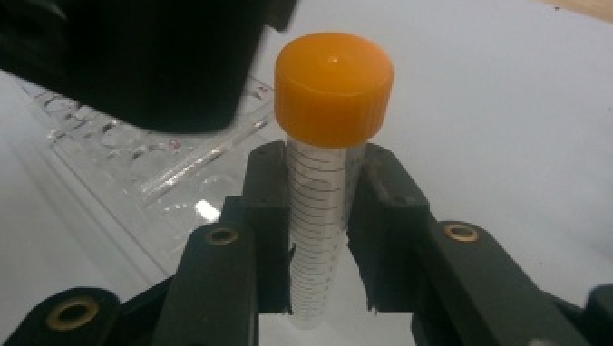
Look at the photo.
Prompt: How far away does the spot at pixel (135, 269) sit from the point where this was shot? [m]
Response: 0.20 metres

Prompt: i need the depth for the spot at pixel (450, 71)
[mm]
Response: 310 millimetres

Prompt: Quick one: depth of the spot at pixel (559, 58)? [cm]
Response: 32 centimetres

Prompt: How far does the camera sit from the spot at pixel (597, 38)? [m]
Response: 0.34 metres

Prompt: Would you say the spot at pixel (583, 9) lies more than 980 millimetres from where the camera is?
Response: No

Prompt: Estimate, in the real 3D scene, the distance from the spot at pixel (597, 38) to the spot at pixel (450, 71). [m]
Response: 0.14 metres

